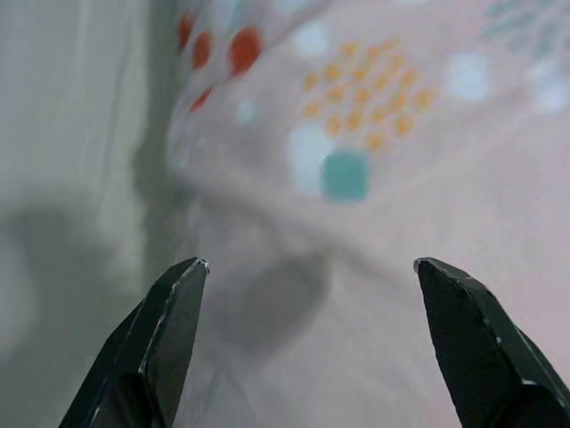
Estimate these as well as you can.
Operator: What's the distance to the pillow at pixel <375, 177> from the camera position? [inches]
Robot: about 5.8 in
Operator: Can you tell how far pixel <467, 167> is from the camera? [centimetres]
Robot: about 14.9 cm
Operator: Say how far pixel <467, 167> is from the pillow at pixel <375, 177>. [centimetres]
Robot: about 3.9 cm
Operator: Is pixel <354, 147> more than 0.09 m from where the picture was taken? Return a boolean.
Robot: true
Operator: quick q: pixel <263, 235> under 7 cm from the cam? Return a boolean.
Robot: false
